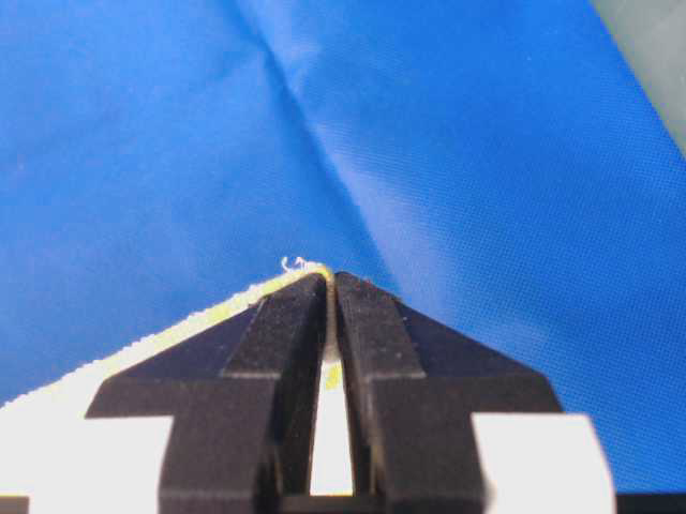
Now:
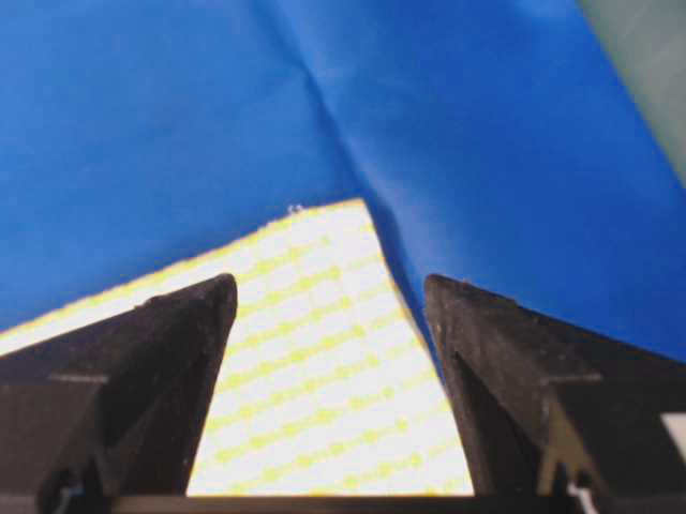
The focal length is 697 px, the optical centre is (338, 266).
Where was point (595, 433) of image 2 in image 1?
on the gripper
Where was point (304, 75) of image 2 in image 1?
[265, 55]
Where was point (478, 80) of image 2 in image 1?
[461, 58]
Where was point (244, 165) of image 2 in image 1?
[198, 160]
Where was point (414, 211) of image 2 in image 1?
[390, 210]
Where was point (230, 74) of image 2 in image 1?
[182, 55]
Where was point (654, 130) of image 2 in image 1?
[658, 112]
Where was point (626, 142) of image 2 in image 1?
[627, 127]
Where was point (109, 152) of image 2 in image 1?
[45, 147]
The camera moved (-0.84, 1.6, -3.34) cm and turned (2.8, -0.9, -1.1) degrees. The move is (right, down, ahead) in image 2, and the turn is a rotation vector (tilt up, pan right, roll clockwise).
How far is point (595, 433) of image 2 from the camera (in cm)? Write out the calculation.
Same point in image 1: it moves with the camera, so can't triangulate
Depth by eye ~ 7.7 cm
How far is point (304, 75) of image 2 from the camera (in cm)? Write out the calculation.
Same point in image 1: (265, 55)
Lens distortion: small
Corrected for the turn = (265, 55) rotated by (-2.8, 0.9, 1.1) degrees = (281, 91)
Disparity in x = 281 - 304 = -23 px
Pixels from centre = 281 - 338 = -57 px
Depth = (focal length * move right - pixels from centre * move ahead) / disparity = (697 * (-0.84) - (-57) * (-3.34)) / (-23) = (-585.48 - 190.38) / (-23) = -775.86 / (-23) = 33.7 cm
